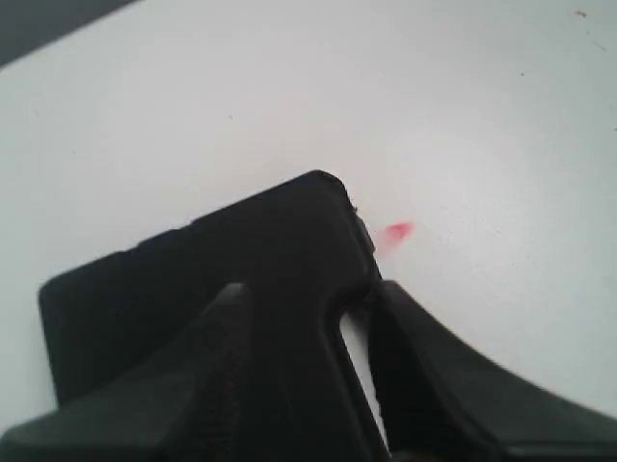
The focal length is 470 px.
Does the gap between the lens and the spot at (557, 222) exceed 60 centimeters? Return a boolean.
false
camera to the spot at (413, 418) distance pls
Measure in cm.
8.4 centimeters
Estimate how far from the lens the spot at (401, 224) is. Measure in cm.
33.3 centimeters
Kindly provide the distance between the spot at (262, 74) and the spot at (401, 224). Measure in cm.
16.4 centimeters
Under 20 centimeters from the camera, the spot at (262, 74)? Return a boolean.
false
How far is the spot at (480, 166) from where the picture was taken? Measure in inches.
13.2 inches
